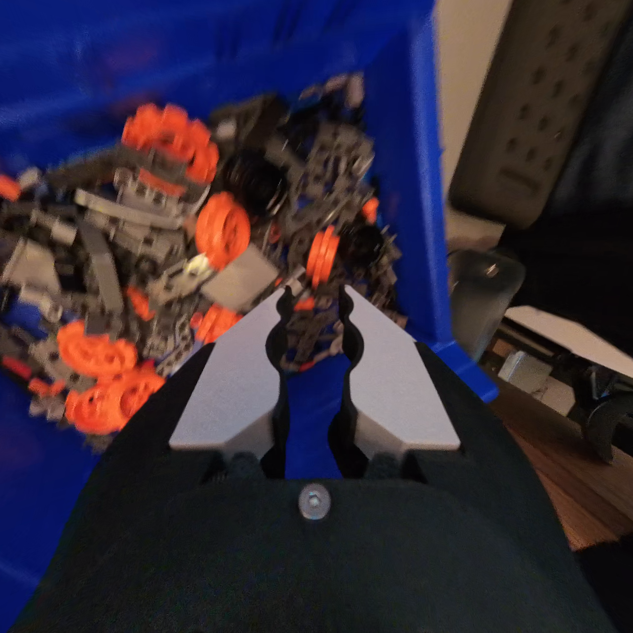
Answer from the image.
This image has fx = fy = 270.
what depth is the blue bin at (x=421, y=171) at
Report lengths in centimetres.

The blue bin at (x=421, y=171) sits about 15.4 centimetres away.

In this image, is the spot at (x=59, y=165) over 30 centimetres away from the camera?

No.

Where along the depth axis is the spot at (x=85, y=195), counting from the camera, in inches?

4.7 inches or so.

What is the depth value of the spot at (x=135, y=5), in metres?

0.071 metres.

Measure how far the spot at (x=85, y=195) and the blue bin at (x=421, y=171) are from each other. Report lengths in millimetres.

That's roughly 170 millimetres.

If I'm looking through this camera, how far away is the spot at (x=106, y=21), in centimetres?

It's roughly 7.2 centimetres from the lens.

